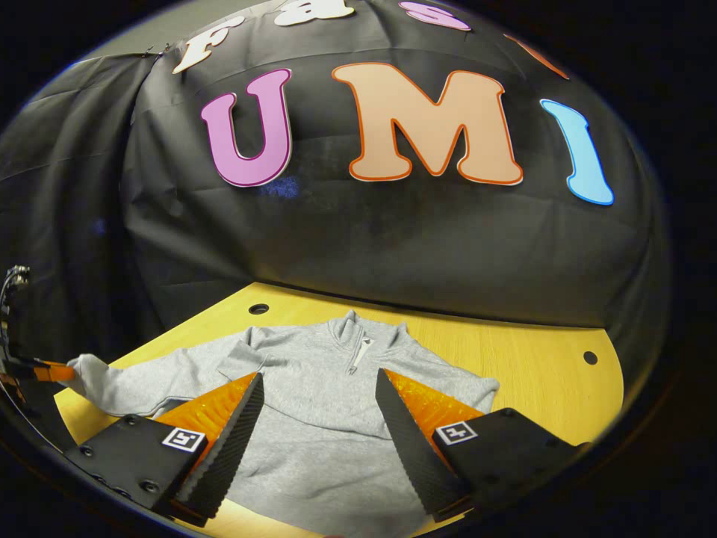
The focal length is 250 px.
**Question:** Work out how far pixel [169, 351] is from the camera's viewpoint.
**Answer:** around 39.5cm

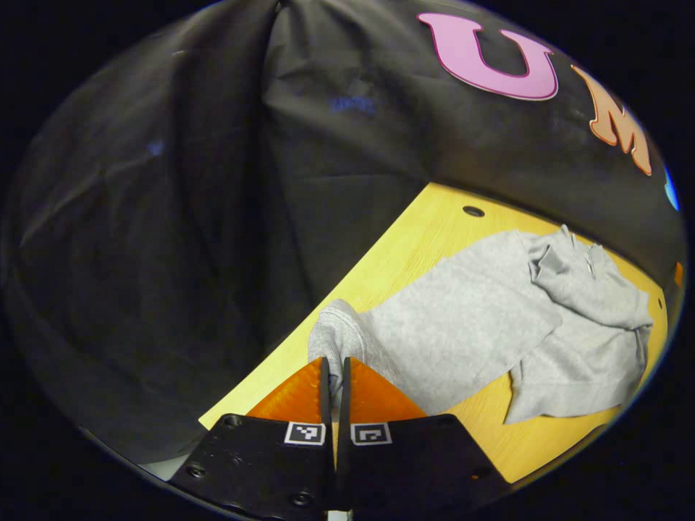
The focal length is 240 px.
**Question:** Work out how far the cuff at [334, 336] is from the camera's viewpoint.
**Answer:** around 16.4cm

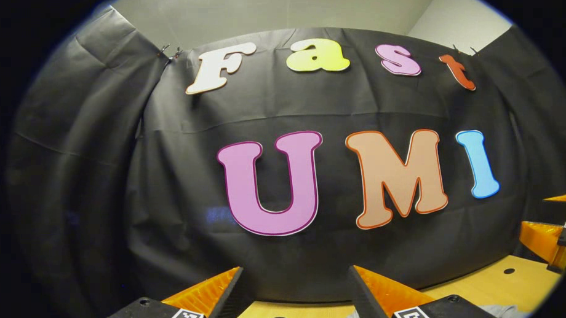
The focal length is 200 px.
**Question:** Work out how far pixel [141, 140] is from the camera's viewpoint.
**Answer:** around 60.5cm

